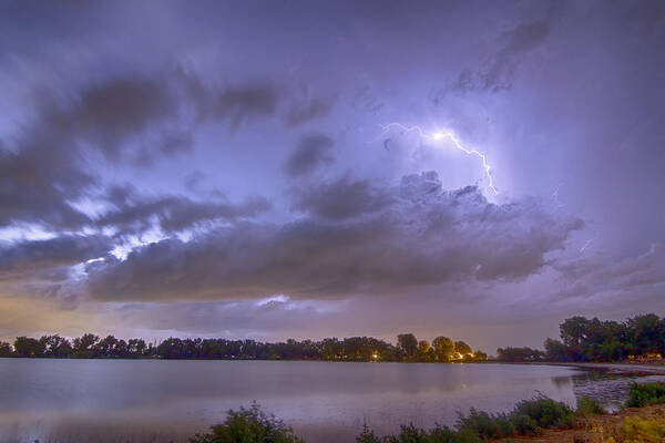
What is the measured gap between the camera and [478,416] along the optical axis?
73.5ft

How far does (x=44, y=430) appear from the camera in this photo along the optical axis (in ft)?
92.2

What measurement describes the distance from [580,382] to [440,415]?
150 ft

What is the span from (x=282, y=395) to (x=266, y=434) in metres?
40.7

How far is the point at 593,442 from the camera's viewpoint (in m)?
15.4

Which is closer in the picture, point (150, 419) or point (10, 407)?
point (150, 419)

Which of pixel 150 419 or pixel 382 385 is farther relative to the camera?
pixel 382 385

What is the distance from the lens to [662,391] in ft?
104

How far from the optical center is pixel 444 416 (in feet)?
108

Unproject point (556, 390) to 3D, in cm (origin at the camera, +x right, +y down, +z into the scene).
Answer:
(3045, 2293, 5494)

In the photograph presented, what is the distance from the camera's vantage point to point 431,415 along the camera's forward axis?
111 feet

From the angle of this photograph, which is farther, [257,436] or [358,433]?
[358,433]

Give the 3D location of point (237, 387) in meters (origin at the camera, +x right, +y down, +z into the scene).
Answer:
(-16.32, 28.54, 69.75)

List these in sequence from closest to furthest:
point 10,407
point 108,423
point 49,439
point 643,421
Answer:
point 643,421
point 49,439
point 108,423
point 10,407

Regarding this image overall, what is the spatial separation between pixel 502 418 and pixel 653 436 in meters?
11.3

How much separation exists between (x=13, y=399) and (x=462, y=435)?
5003 cm

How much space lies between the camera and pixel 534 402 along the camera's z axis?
26.7m

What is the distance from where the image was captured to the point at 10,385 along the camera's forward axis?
60.0 metres

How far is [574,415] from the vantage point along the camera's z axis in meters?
24.7

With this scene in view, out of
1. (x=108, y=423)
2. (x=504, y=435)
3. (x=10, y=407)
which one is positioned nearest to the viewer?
(x=504, y=435)

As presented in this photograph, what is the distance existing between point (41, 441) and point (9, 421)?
10.2 m

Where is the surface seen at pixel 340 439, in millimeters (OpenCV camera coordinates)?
(523, 13705, 25484)

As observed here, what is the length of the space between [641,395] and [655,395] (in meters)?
1.06
